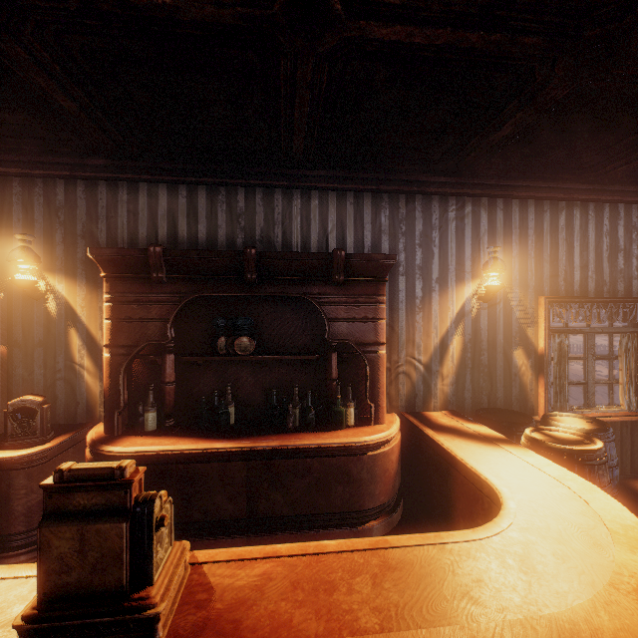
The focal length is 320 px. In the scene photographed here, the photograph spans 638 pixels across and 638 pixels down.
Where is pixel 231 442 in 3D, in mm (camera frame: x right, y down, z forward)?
(-844, 1192, 3088)

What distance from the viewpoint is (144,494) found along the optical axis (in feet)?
4.19

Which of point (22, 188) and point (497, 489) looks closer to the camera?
point (497, 489)

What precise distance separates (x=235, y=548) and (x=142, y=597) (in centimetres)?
52

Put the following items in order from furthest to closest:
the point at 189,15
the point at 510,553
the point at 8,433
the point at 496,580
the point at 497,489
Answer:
the point at 8,433 > the point at 497,489 > the point at 189,15 > the point at 510,553 > the point at 496,580

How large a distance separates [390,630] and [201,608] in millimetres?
758

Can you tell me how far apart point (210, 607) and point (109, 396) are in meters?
2.65

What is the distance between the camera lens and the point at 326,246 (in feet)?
12.9

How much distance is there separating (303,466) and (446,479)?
1.33 m

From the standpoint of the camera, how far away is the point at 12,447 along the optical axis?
2949 millimetres

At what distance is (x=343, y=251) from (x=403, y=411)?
216cm

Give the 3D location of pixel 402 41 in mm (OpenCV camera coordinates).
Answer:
(536, -1787, 2053)

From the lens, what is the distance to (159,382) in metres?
3.67

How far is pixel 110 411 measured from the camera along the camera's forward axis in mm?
3291

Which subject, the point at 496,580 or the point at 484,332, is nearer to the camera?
the point at 496,580

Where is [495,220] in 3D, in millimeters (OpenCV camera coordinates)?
(2321, -1288, 4184)

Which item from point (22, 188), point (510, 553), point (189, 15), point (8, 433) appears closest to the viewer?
point (510, 553)

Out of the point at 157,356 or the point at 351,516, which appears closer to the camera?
the point at 351,516

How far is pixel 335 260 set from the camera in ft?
11.1

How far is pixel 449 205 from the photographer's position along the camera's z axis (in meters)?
4.11

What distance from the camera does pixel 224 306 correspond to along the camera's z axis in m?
3.75

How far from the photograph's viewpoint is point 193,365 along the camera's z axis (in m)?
3.71

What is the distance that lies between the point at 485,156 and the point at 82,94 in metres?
3.83
